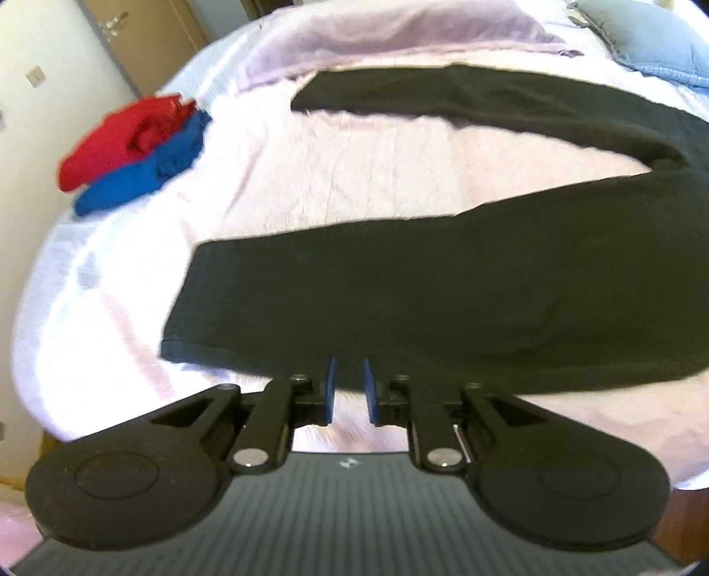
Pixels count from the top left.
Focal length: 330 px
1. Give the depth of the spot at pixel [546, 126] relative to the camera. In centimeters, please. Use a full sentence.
The camera is separated from the spot at pixel [546, 126] by 33.2 centimeters.
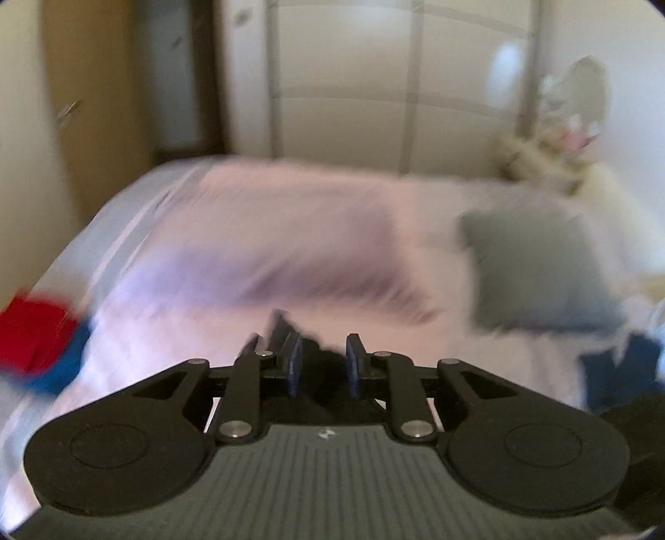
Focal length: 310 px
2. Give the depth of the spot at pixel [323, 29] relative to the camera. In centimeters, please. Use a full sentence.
The camera is separated from the spot at pixel [323, 29] by 135.8 centimeters.
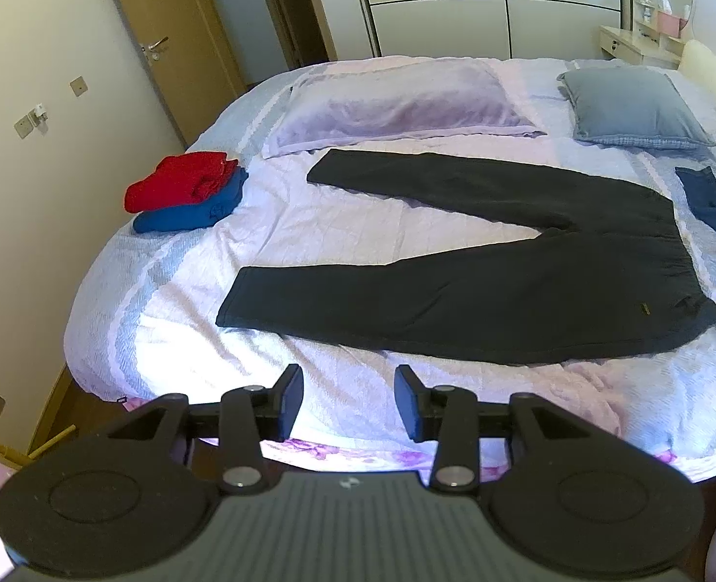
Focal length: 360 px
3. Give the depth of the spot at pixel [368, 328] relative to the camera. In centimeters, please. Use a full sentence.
The camera is separated from the spot at pixel [368, 328] by 49.4 centimeters.
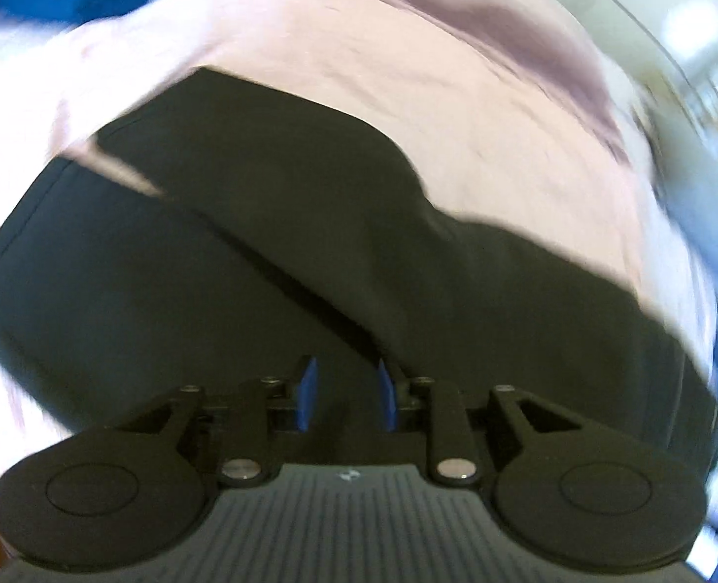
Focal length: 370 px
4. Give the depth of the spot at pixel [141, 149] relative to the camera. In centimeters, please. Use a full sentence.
The camera is separated from the spot at pixel [141, 149] by 20.4 centimeters.
